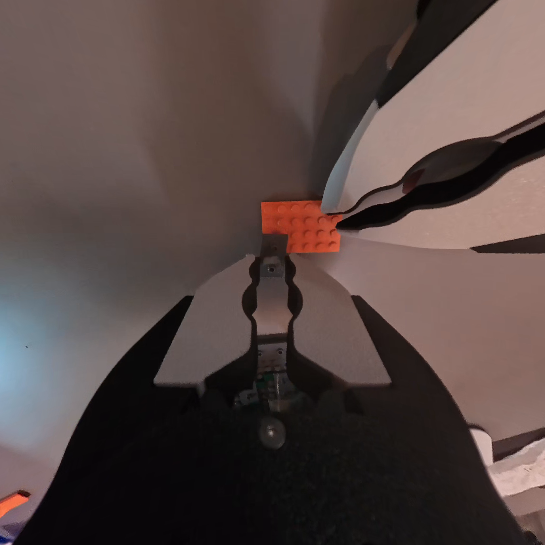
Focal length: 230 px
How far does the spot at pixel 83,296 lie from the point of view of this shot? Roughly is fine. Roughly 16 cm.
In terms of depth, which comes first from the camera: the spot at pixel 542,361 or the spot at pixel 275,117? Pretty sure it's the spot at pixel 275,117.
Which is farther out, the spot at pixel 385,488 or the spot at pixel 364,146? The spot at pixel 364,146 is the farther one.
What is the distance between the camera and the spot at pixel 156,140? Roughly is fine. Roughly 12 cm.
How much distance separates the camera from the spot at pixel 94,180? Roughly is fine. It's roughly 13 cm from the lens.
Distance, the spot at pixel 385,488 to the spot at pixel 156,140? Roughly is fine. The distance is about 16 cm.
